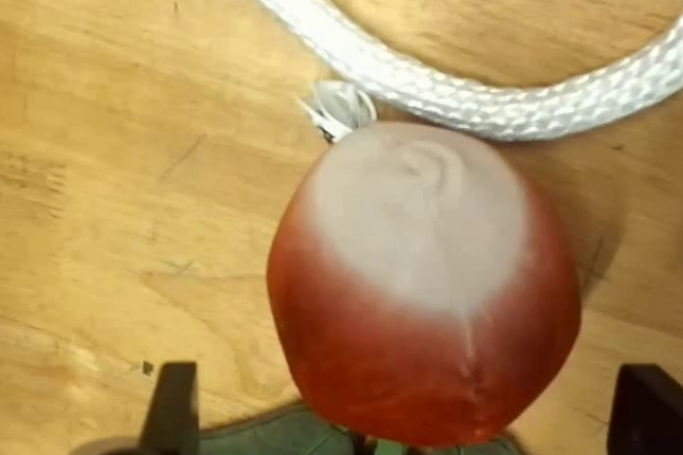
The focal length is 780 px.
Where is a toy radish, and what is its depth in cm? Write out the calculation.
Pixel: (424, 284)
Edge pixels: (277, 227), (570, 353)
Span in pixels = √((570 - 277)² + (353 - 227)²) = 319 px
Actual span ≈ 7.5 cm
Distance = focal length × actual span / span in pixels = 780 × 7.5 / 319 = 18.3 cm
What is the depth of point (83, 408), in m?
0.317
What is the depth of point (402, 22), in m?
0.211
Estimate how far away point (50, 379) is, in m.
0.316
